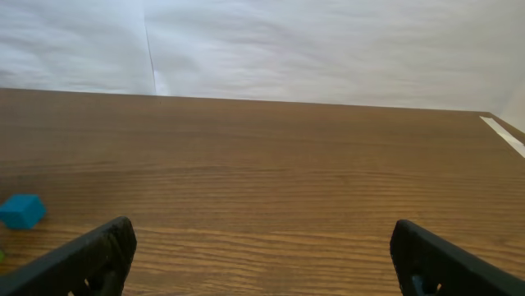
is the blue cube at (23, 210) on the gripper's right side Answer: no
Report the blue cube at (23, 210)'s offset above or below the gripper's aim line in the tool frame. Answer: 12.1 centimetres down
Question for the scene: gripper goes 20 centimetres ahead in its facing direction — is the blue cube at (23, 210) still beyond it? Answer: no
